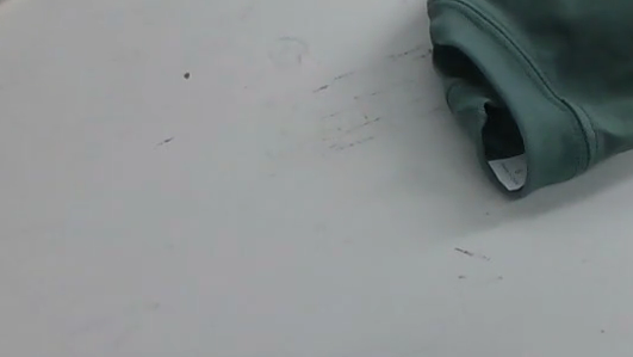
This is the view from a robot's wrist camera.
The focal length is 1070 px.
> Give the depth of the surface at (261,20) relative to the camera. Round it. Tell me briefly.
The surface at (261,20) is at a depth of 56cm.
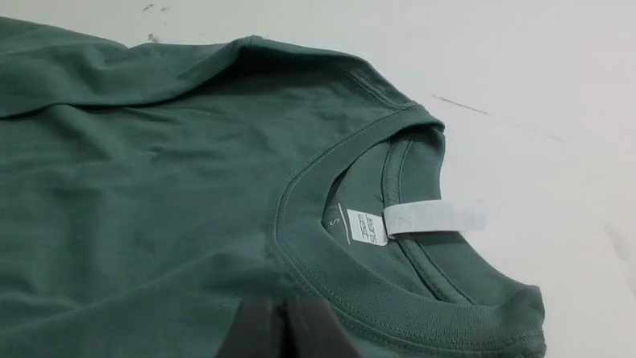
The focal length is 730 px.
> Give the depth of the surface at (32,301) relative to the camera. Round it. Tell me briefly.
The surface at (32,301) is at a depth of 33cm.
